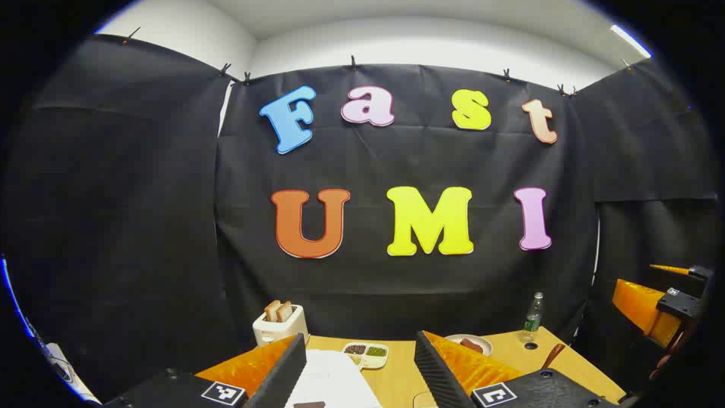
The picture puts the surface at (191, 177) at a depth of 0.741 metres.
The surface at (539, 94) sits 0.837 metres from the camera.
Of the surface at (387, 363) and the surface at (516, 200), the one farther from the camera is the surface at (516, 200).
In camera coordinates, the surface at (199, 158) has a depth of 0.774 metres.
